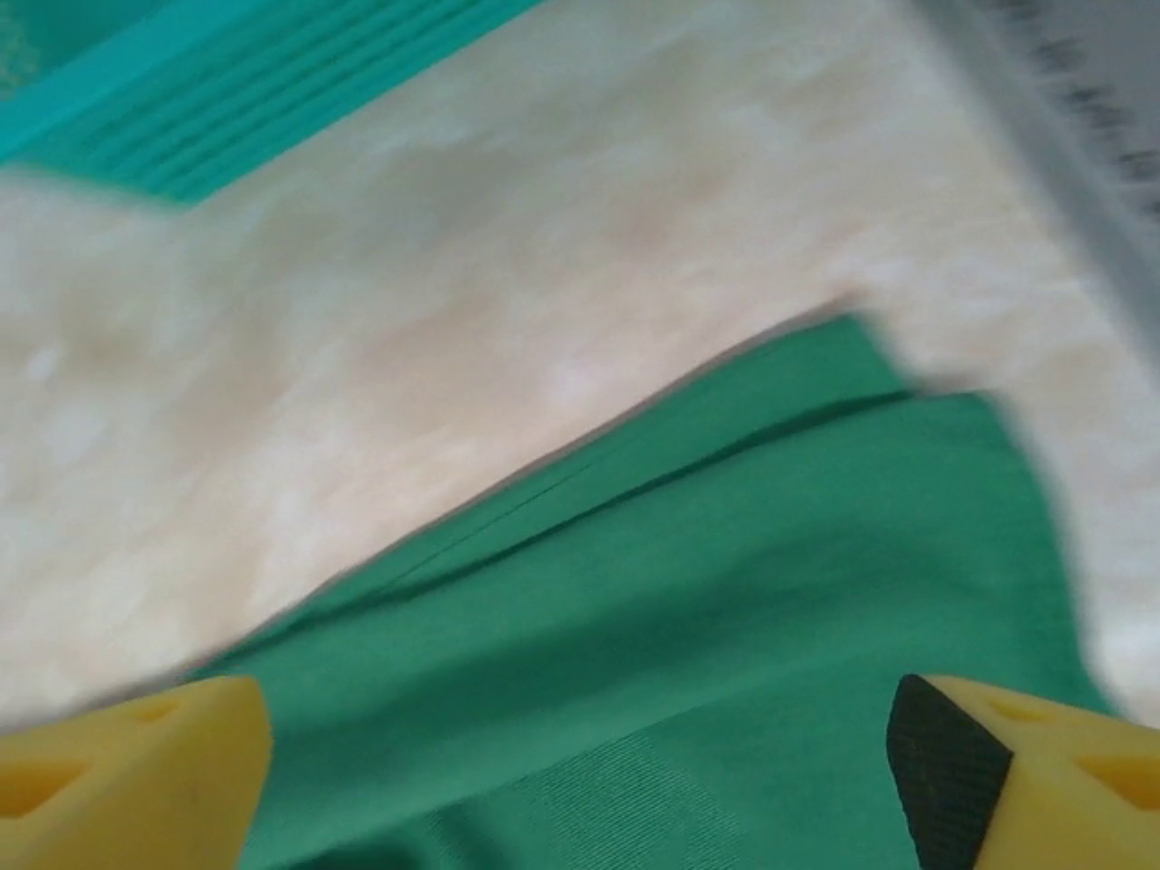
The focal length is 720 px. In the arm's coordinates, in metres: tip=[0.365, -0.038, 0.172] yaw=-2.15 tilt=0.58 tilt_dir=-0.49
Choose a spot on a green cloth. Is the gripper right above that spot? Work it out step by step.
Green cloth: at (635, 662)
Spot straight below the gripper: (607, 600)
Offset right in the image ≈ 0.010 m
Offset up in the image ≈ -0.021 m
Image right, in the arm's axes = (cos(yaw), sin(yaw)) = (cos(-2.15), sin(-2.15)) = (-0.547, -0.837)
Image up, in the arm's axes = (-sin(yaw), cos(yaw)) = (0.837, -0.547)
Move = offset right × image right + offset up × image up = 0.010 × (-0.547, -0.837) + (-0.021) × (0.837, -0.547) = (-0.023, 0.003) m
Goal = tip + move = (0.365, -0.038) + (-0.023, 0.003) = (0.342, -0.035) m
Length of the move = √((-0.023)² + 0.003²) = 0.023 m
Lined up (within 0.02 m)? 0.023 ≥ 0.02, so no
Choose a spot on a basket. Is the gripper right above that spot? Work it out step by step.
Basket: at (154, 98)
Spot straight below the gripper: (607, 600)
Offset right in the image ≈ -0.134 m
Offset up in the image ≈ 0.154 m
Image right, in the arm's axes = (cos(yaw), sin(yaw)) = (cos(-2.15), sin(-2.15)) = (-0.547, -0.837)
Image up, in the arm's axes = (-sin(yaw), cos(yaw)) = (0.837, -0.547)
Move = offset right × image right + offset up × image up = -0.134 × (-0.547, -0.837) + 0.154 × (0.837, -0.547) = (0.202, 0.028) m
Goal = tip + move = (0.365, -0.038) + (0.202, 0.028) = (0.567, -0.010) m
Length of the move = √(0.202² + 0.028²) = 0.204 m
Lined up (within 0.02 m)? 0.204 ≥ 0.02, so no
